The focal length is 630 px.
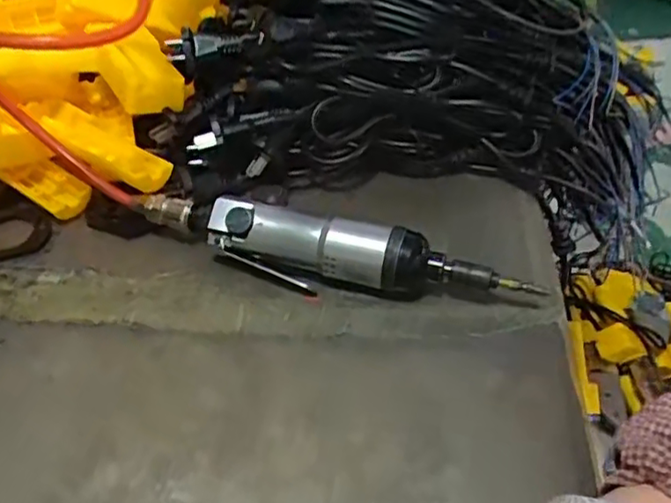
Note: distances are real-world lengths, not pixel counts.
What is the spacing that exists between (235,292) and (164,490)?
13.2 centimetres

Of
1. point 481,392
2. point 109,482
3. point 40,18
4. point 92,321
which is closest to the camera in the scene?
point 109,482

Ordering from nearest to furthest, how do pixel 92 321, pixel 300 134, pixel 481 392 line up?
pixel 481 392
pixel 92 321
pixel 300 134

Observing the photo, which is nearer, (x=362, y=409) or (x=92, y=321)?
(x=362, y=409)

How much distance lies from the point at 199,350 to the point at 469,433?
0.528 ft

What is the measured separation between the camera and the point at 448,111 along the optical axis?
467mm

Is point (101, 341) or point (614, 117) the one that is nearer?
point (101, 341)

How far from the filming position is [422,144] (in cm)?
47.4

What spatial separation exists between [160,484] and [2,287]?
0.183 m

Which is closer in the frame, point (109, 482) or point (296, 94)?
point (109, 482)

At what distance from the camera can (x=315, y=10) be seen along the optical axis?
0.501 metres

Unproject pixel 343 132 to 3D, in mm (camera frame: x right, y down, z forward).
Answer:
(6, -93, 490)

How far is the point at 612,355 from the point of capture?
0.972m

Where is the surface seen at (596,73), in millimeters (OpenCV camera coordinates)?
(213, -145, 515)

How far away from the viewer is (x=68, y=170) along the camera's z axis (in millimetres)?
454

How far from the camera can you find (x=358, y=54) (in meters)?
0.473

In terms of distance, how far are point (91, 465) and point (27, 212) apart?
21.9 cm

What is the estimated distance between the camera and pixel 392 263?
387mm

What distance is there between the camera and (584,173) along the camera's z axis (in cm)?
51.9

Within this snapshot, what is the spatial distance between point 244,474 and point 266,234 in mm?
151

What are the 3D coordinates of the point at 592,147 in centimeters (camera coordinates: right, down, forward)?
(21.3, -8.7, 52.5)

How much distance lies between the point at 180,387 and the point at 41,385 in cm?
7.8

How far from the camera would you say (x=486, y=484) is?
1.025ft
